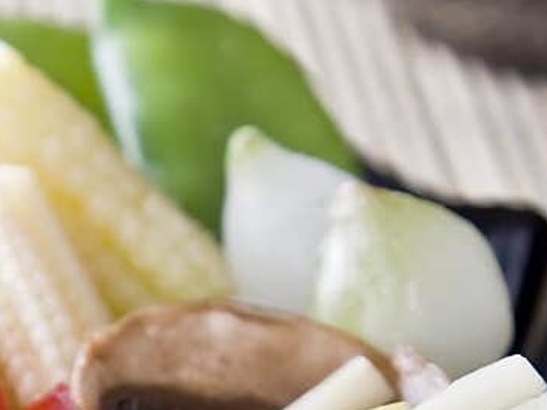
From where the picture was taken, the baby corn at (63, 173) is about 43.8 cm away.
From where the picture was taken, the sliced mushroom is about 41.0 cm away.
